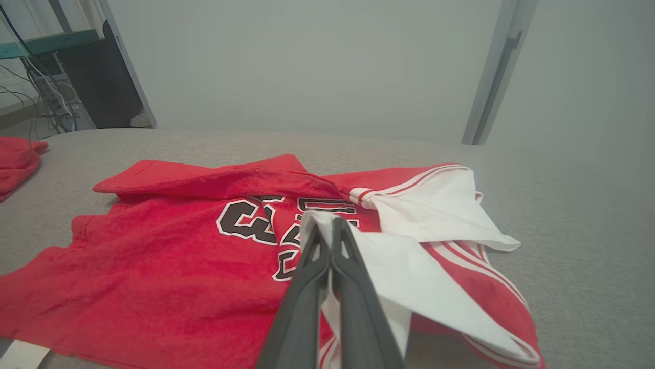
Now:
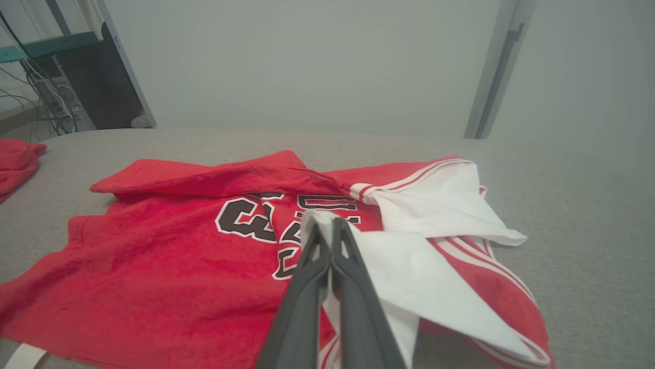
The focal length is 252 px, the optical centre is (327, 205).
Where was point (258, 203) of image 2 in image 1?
[259, 205]
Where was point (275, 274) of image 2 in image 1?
[275, 276]
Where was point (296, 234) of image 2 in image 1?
[296, 237]
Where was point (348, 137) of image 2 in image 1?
[348, 140]
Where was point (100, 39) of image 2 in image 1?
[101, 37]
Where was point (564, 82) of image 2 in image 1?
[561, 89]
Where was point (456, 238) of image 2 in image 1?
[452, 242]
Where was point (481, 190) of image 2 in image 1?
[477, 196]
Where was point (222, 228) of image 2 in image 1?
[223, 230]
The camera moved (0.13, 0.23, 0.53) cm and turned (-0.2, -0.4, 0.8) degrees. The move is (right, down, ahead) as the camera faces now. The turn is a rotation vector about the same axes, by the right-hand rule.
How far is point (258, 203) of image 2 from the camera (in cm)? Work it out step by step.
Match in image 1: (259, 205)
Lens distortion: small
With the camera's turn undone = (259, 205) rotated by (0.2, 0.4, -0.8) degrees = (261, 205)
Parallax in x = 261 - 258 = 3 px, too small to triangulate
Depth ~ 24.8 cm
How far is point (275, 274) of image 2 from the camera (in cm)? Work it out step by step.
Match in image 1: (275, 276)
Lens distortion: small
With the camera's turn undone = (275, 276) rotated by (0.2, 0.4, -0.8) degrees = (278, 276)
Parallax in x = 278 - 275 = 3 px, too small to triangulate
Depth ~ 19.0 cm
